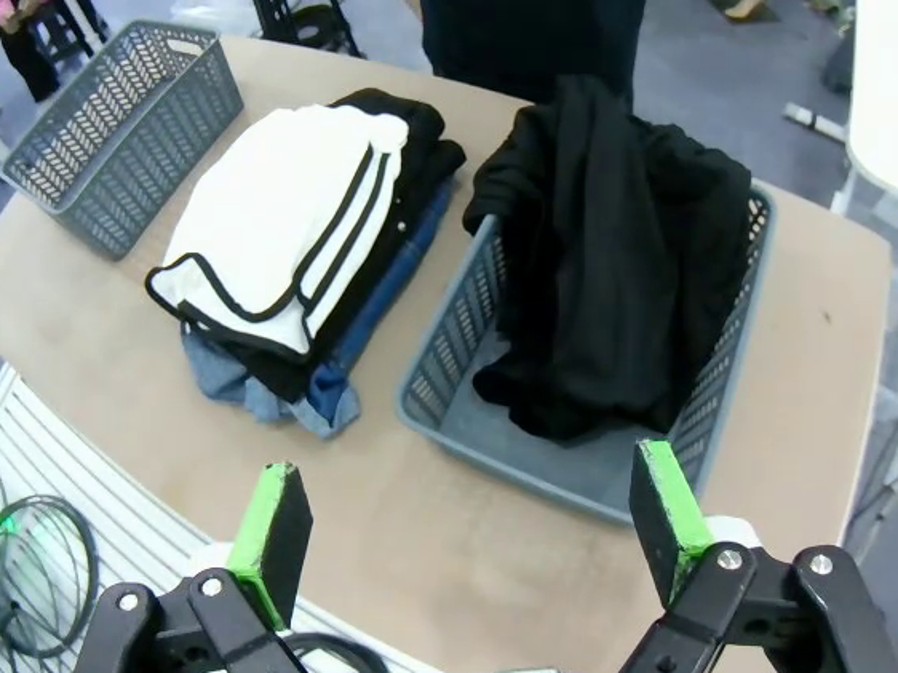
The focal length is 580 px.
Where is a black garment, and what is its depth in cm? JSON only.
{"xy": [625, 216], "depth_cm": 45.2}
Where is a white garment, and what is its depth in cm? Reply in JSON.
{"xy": [262, 207], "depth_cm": 50.0}
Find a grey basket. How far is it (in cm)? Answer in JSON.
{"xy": [117, 184], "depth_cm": 55.9}
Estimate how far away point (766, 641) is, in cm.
9.0
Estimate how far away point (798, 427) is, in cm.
49.6
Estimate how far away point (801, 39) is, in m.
1.989
